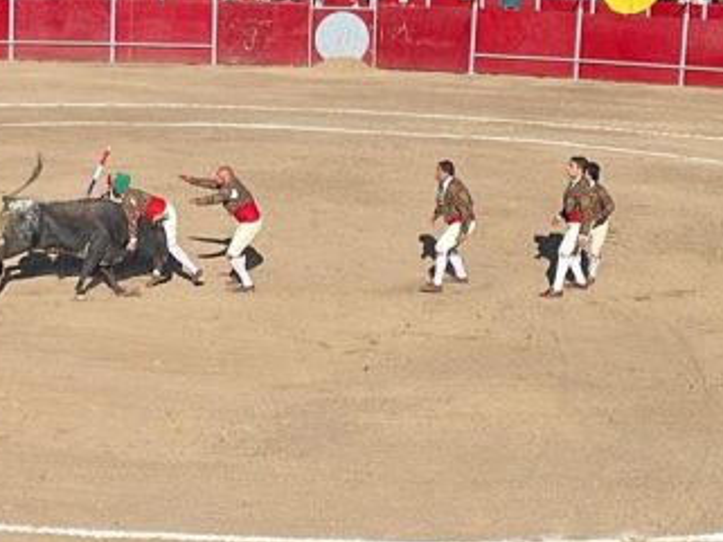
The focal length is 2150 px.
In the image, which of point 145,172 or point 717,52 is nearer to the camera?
point 145,172

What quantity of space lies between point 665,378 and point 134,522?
682 cm

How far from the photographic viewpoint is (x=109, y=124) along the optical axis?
118 feet

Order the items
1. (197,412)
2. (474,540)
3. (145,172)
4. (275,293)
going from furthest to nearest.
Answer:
(145,172)
(275,293)
(197,412)
(474,540)

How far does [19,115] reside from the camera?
37082 millimetres

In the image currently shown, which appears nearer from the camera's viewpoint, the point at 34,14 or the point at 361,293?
the point at 361,293

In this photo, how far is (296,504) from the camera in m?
17.7

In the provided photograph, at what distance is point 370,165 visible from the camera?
3324cm

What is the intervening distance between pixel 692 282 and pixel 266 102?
1523cm

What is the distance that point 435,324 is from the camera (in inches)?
930

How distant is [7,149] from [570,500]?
17592mm

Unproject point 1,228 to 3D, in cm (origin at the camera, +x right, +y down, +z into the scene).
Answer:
(-434, -51, 2588)

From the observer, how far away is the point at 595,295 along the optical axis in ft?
82.9

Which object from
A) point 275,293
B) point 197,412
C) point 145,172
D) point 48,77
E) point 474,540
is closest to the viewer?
point 474,540

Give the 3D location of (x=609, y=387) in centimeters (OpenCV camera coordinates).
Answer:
(247, 117, 2138)

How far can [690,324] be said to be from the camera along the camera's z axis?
24053mm

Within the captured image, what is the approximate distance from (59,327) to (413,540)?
24.0ft

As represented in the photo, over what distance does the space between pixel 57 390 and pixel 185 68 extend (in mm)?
24447

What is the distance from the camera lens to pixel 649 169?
110 ft

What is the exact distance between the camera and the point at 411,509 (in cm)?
1769

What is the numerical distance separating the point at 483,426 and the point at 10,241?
6.53 m

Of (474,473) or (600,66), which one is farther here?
(600,66)

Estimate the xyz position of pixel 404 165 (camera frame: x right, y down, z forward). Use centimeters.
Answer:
(66, -164, 3333)
